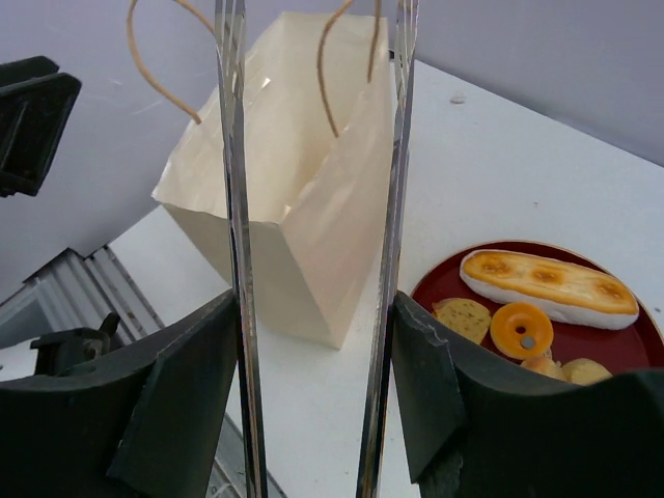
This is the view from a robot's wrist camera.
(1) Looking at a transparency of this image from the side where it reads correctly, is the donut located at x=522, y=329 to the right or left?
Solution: right
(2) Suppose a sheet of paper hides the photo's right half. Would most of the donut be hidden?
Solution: yes
